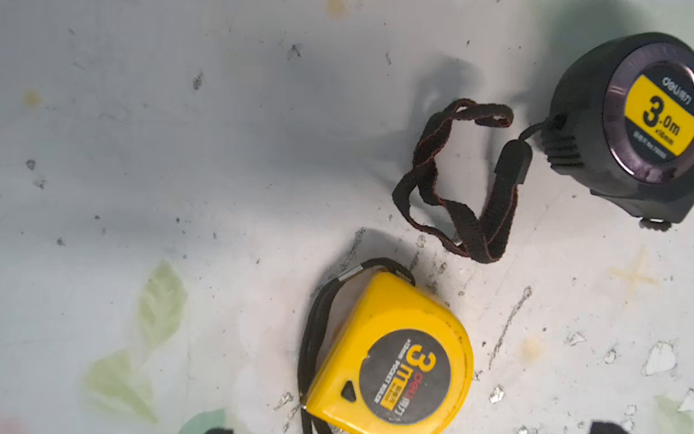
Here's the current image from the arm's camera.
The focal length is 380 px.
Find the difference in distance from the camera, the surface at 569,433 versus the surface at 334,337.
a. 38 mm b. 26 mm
b. 26 mm
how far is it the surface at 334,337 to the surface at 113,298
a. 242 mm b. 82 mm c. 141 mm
b. 82 mm
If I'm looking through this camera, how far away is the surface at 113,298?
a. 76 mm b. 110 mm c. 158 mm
c. 158 mm
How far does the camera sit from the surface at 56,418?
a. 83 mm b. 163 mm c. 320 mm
b. 163 mm
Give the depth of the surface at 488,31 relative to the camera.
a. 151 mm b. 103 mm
a. 151 mm
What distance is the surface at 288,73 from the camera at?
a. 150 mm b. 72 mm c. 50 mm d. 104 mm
a. 150 mm
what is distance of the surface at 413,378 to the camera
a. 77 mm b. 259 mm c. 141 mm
c. 141 mm
